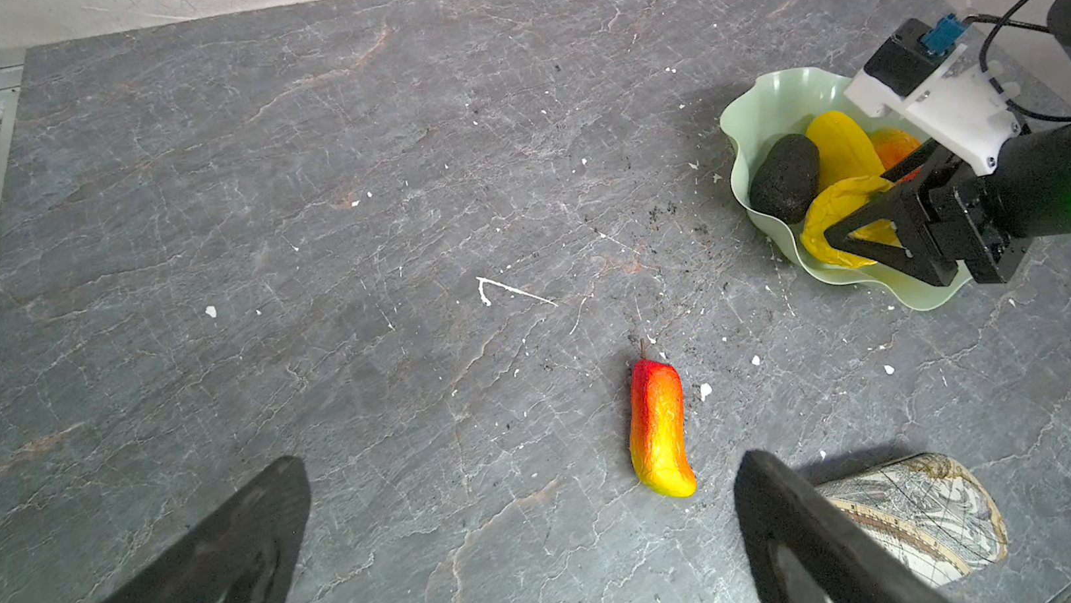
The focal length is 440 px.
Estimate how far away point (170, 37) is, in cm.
46.4
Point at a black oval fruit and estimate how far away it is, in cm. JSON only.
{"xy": [785, 179], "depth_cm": 39.2}
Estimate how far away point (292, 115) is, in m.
0.427
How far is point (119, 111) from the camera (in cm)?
41.3
